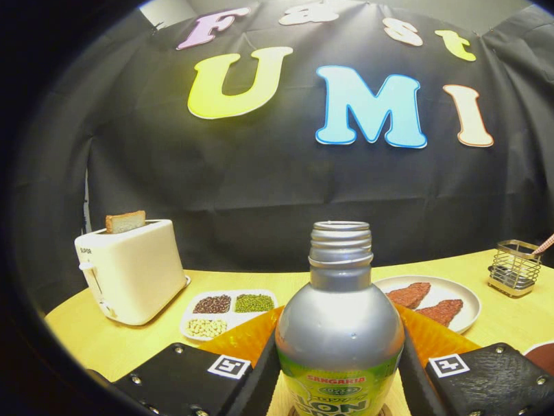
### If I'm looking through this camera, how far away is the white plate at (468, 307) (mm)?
210

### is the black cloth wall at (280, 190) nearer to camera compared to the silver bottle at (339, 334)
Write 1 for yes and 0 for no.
0

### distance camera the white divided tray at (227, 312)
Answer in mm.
312

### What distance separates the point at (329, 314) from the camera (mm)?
84

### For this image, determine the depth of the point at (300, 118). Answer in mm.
541

